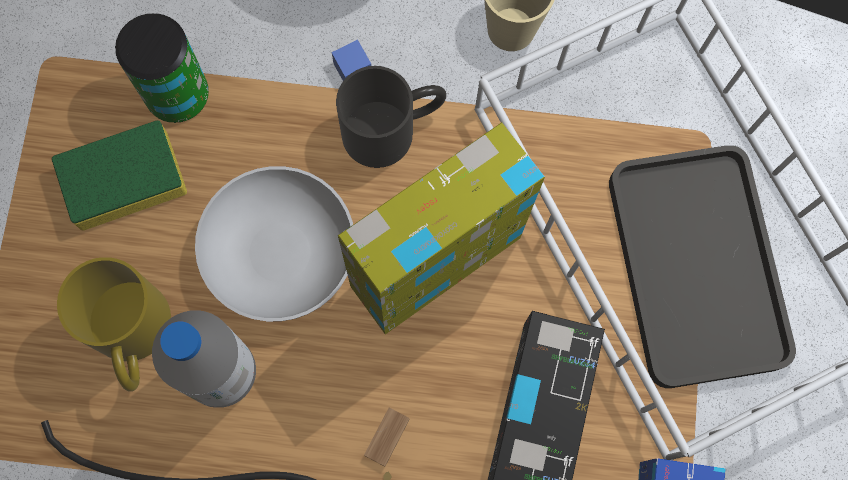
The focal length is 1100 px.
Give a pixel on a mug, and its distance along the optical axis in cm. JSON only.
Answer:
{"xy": [111, 312], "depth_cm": 107.0}

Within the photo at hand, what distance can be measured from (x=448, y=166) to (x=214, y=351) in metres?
0.245

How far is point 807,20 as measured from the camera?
1.160 metres

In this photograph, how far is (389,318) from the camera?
100.6 cm

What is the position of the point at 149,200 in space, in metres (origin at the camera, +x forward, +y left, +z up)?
(1.080, 0.269, 0.039)

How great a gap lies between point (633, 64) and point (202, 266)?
48.6cm

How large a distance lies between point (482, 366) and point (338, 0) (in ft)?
1.352

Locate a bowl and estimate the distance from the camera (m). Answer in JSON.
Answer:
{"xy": [273, 243], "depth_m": 1.089}

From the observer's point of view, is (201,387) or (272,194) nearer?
(201,387)

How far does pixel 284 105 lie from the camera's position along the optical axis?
1.129 metres

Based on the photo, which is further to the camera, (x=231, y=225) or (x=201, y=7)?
(x=201, y=7)

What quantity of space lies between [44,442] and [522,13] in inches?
25.19

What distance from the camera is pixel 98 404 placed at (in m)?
1.053

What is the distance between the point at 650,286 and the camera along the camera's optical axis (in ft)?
3.559

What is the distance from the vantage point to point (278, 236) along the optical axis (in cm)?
109.1

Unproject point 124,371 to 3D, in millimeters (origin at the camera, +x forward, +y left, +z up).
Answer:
(979, 266, -117)

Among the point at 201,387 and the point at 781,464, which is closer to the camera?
the point at 201,387

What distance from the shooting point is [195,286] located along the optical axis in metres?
1.082

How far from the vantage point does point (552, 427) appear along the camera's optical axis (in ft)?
3.215
